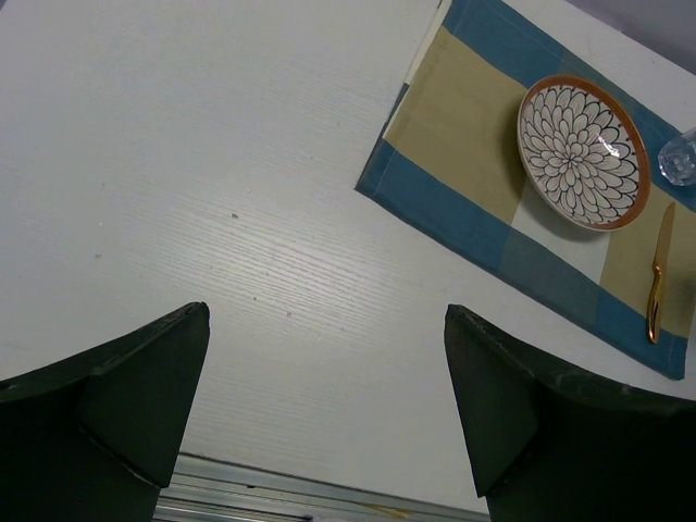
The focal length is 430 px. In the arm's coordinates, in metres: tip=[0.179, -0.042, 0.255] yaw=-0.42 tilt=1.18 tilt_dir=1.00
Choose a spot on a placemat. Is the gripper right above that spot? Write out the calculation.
Placemat: pixel (443, 169)
Where the gripper would land: (237, 353)
Offset right in the image ≈ 0.210 m
Offset up in the image ≈ 0.210 m
Image right, in the arm's axes = (cos(yaw), sin(yaw)) = (cos(-0.42), sin(-0.42)) = (0.913, -0.408)
Image up, in the arm's axes = (-sin(yaw), cos(yaw)) = (0.408, 0.913)
Move = offset right × image right + offset up × image up = 0.210 × (0.913, -0.408) + 0.210 × (0.408, 0.913) = (0.277, 0.106) m
Goal = tip + move = (0.179, -0.042) + (0.277, 0.106) = (0.456, 0.064) m
Length of the move = √(0.277² + 0.106²) = 0.297 m
Lined up (within 0.02 m)? 0.297 ≥ 0.02, so no
